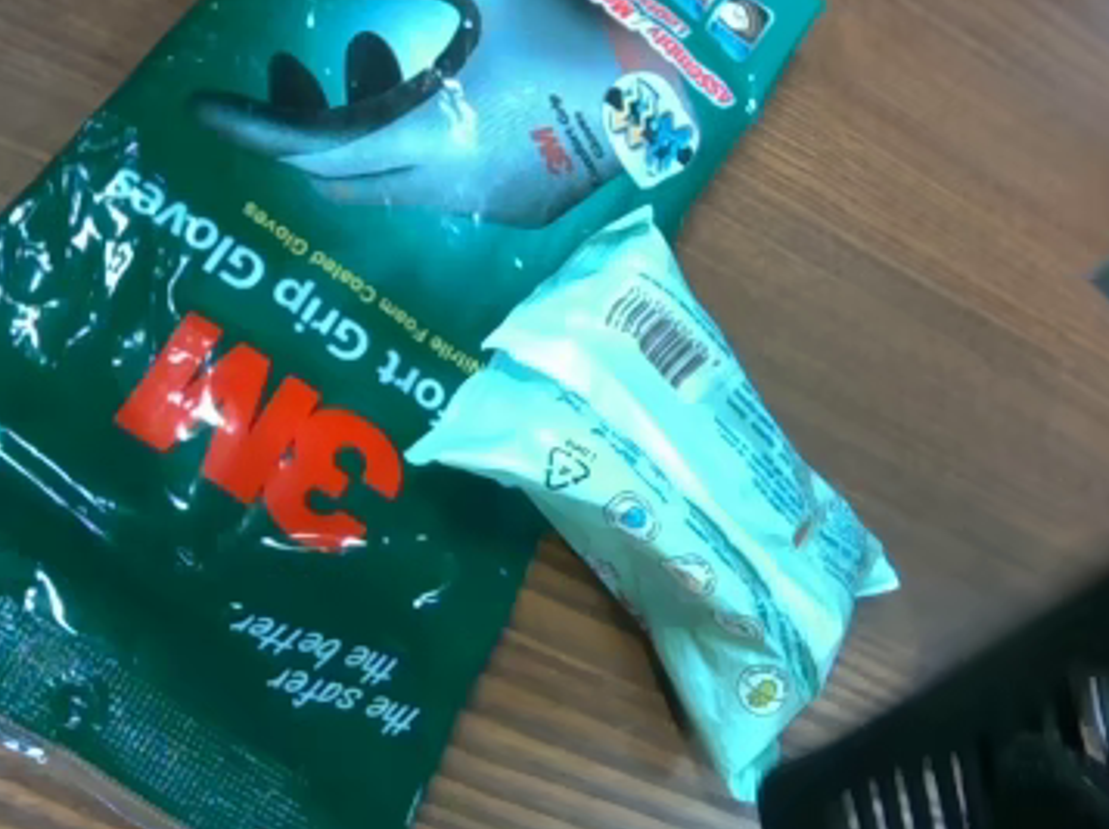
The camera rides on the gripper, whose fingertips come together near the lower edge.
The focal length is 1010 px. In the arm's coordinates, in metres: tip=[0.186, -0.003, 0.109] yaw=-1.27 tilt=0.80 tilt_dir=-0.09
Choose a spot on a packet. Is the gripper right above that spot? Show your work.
Packet: at (607, 420)
Spot straight below the gripper: (238, 752)
Error right in the image ≈ 0.066 m
Error up in the image ≈ 0.068 m
Image right, in the arm's axes = (cos(yaw), sin(yaw)) = (cos(-1.27), sin(-1.27)) = (0.296, -0.955)
Image up, in the arm's axes = (-sin(yaw), cos(yaw)) = (0.955, 0.296)
Move = error right × image right + error up × image up = 0.066 × (0.296, -0.955) + 0.068 × (0.955, 0.296) = (0.084, -0.043) m
New position = tip + move = (0.186, -0.003) + (0.084, -0.043) = (0.270, -0.046) m
Length of the move = √(0.084² + (-0.043)²) = 0.094 m
Lined up (within 0.02 m)? 0.094 ≥ 0.02, so no
